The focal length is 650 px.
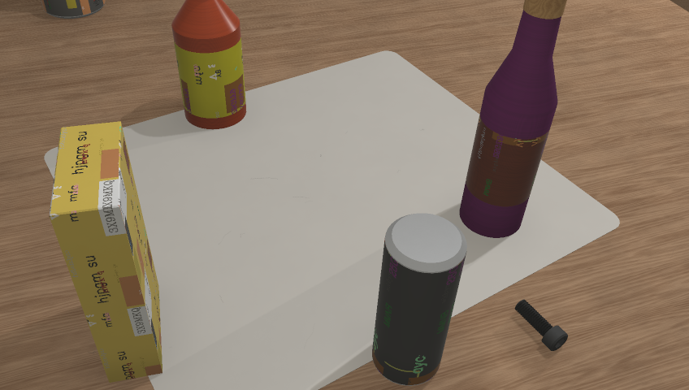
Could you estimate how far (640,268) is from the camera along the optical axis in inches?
23.11

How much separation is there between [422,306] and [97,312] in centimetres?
21.4

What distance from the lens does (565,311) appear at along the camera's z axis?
0.55 meters

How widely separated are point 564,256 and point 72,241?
0.42 m

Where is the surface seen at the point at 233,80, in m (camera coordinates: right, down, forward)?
(-0.119, -0.122, 0.694)

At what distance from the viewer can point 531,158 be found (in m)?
0.55

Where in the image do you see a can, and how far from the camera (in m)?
[416,296], 0.415 m

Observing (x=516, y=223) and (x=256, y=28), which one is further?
(x=256, y=28)

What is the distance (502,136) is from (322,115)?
26.8 centimetres

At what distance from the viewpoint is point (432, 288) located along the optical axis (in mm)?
409

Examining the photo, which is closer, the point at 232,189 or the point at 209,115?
the point at 232,189

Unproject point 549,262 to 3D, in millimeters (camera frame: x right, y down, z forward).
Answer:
(186, 61, 587)

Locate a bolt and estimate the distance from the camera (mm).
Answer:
(542, 326), 517 mm

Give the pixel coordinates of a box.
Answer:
(107,248)

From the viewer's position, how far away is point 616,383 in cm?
49.5

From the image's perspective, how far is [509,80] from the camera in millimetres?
514

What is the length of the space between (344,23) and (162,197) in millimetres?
421

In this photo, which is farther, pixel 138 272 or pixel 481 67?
pixel 481 67

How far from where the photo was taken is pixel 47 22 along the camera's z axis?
89.3cm

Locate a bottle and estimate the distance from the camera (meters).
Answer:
(513,126), 0.526 meters

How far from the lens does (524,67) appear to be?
0.51 m
